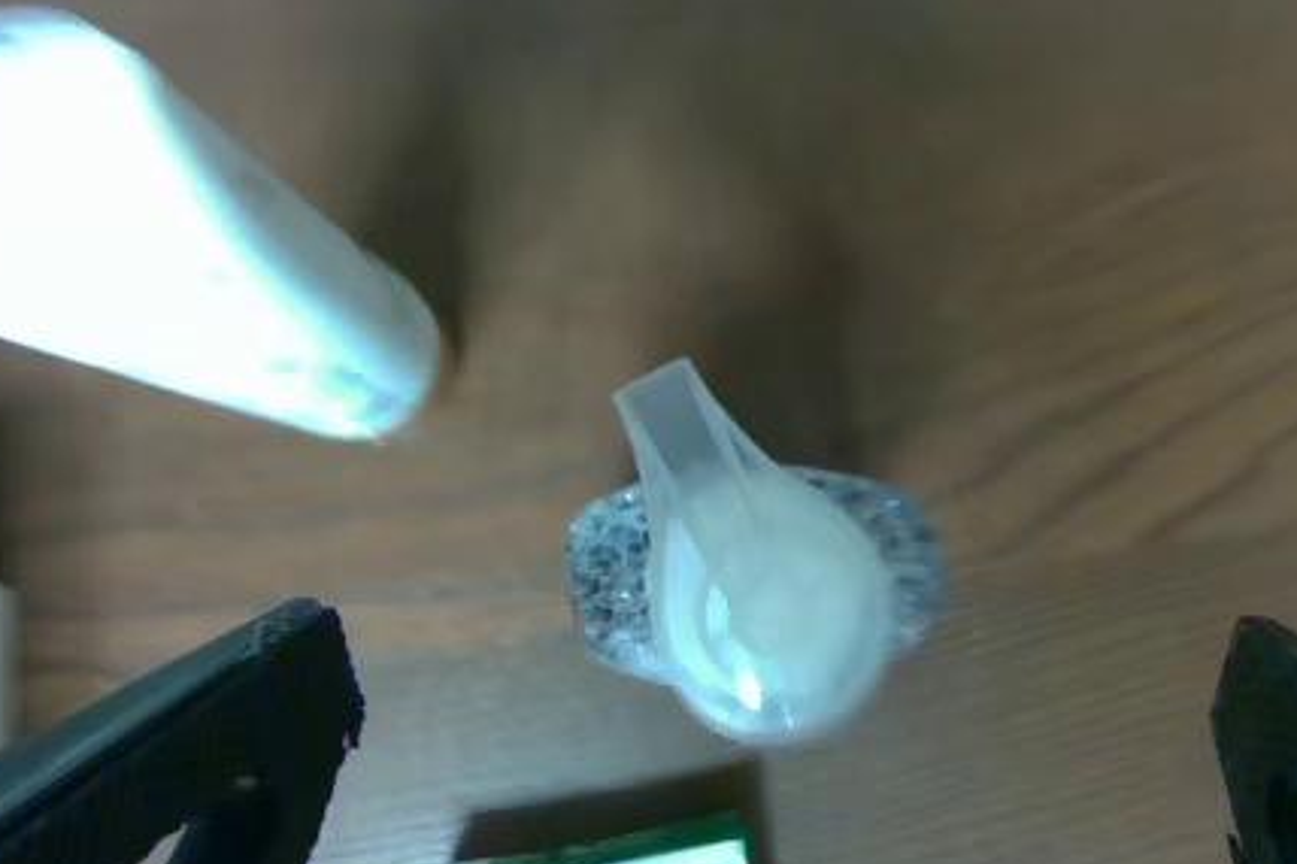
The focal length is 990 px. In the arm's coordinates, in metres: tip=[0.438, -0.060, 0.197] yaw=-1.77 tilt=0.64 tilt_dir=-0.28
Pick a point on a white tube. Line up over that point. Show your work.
White tube: pixel (40, 204)
Spot straight below the gripper: (750, 645)
Offset right in the image ≈ -0.094 m
Offset up in the image ≈ 0.057 m
Image right, in the arm's axes = (cos(yaw), sin(yaw)) = (cos(-1.77), sin(-1.77)) = (-0.198, -0.980)
Image up, in the arm's axes = (-sin(yaw), cos(yaw)) = (0.980, -0.198)
Move = offset right × image right + offset up × image up = -0.094 × (-0.198, -0.980) + 0.057 × (0.980, -0.198) = (0.074, 0.081) m
New position = tip + move = (0.438, -0.060) + (0.074, 0.081) = (0.512, 0.021) m
Length of the move = √(0.074² + 0.081²) = 0.110 m
Lined up to begin with (within 0.02 m)? 0.110 ≥ 0.02, so no
